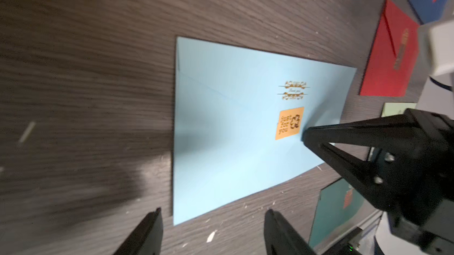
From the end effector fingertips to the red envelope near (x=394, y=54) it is 355 millimeters.
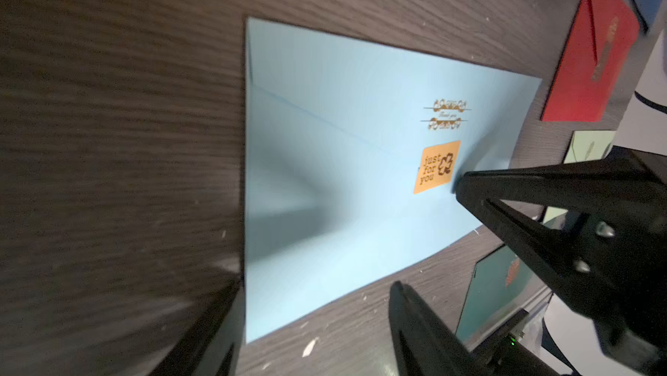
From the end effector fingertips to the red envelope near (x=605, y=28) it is 351 millimeters.
